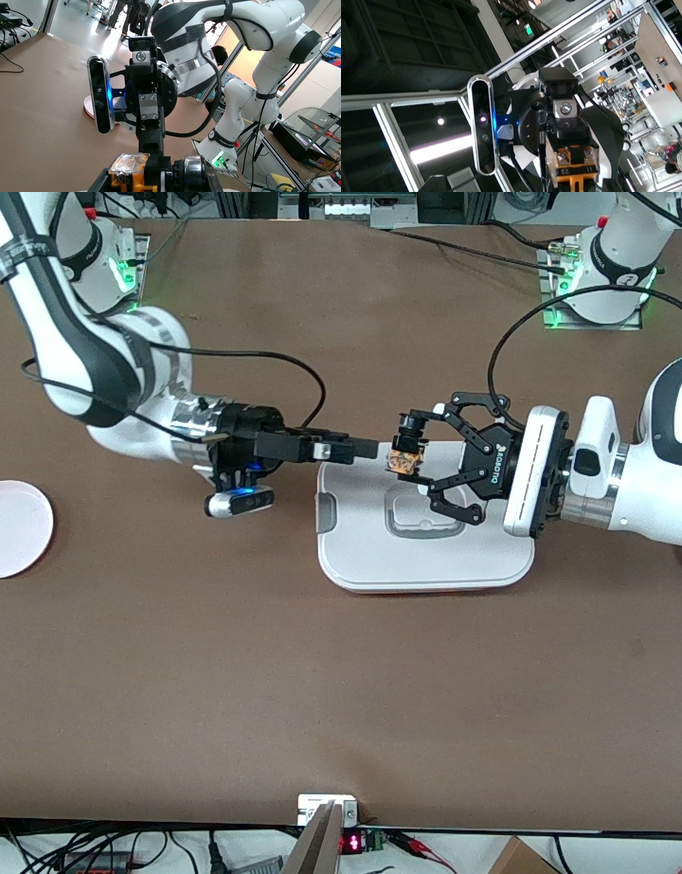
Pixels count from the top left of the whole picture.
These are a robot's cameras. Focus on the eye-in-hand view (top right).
Question: How far does the hand have to reach forward to get level with the switch at pixel <572, 179>? Give it in cm. Round it. Reply in plain English.
Answer: That'd be 5 centimetres.

Question: The gripper needs to line up with the switch at pixel <572, 179>; what side-to-side move does that take? Give it in cm. Round it. Reply in plain English.
Answer: It's 4 centimetres right.

